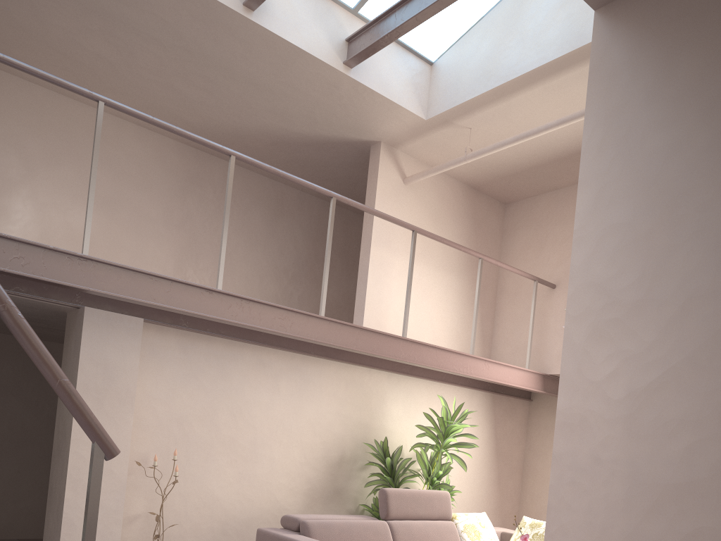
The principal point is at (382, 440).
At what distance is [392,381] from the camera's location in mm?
6369

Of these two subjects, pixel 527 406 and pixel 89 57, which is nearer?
pixel 89 57

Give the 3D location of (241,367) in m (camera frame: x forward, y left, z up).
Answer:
(5.30, 1.16, 0.61)

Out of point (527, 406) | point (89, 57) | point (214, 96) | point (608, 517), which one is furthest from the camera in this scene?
point (527, 406)

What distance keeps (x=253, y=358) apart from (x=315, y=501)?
1414mm

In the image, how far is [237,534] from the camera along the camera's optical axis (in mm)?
5352

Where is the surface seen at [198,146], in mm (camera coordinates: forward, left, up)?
(6743, 1936, 3115)

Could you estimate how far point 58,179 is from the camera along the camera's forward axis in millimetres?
5976

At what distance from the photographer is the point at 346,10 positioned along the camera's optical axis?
16.9 feet

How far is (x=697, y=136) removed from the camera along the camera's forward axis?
1176 millimetres

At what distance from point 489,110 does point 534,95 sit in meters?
0.43

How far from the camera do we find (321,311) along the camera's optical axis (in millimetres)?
4933

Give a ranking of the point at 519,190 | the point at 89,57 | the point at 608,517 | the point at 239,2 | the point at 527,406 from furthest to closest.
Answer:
the point at 527,406 → the point at 519,190 → the point at 89,57 → the point at 239,2 → the point at 608,517

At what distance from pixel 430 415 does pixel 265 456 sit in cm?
162

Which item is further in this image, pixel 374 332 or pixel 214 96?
pixel 214 96

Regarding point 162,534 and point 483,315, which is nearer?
point 162,534

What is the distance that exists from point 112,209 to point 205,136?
3.96ft

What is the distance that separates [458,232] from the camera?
23.0 feet

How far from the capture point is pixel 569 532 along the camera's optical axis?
51.5 inches

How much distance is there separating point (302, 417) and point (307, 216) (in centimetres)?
325

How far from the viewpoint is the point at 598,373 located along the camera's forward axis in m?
1.29

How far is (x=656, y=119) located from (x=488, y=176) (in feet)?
19.6

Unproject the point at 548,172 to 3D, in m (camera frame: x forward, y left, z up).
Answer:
(6.56, -1.71, 2.76)
